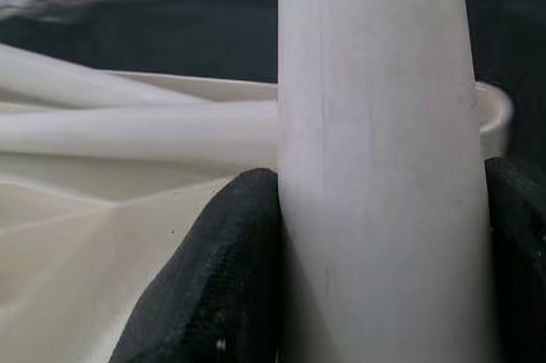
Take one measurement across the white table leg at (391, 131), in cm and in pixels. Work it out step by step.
Physical size ≈ 3.2 cm
Edges: (281, 131), (477, 131)
Size in the image = 477 - 281 = 196 px
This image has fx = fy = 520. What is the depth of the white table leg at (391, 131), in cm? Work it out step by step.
Depth = focal length × physical size / size in the image = 520 × 3.2 / 196 = 8.5 cm
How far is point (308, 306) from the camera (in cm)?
7.7
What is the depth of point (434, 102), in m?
0.079
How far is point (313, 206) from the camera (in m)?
0.079
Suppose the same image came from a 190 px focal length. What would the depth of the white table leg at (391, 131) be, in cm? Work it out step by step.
Depth = focal length × physical size / size in the image = 190 × 3.2 / 196 = 3.1 cm
